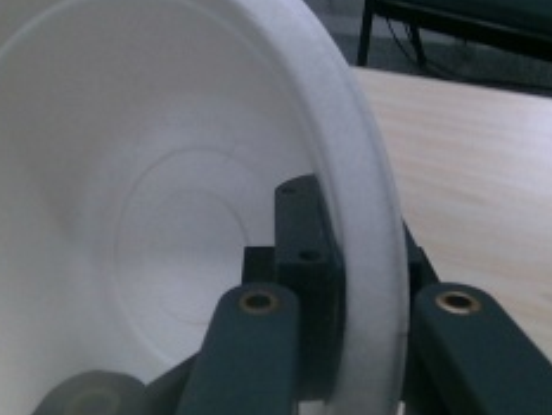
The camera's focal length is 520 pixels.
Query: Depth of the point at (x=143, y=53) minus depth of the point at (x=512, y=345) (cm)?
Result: 8.8 centimeters
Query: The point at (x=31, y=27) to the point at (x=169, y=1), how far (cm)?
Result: 5.4 centimeters
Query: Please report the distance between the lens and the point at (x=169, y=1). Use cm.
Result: 12.4 centimeters
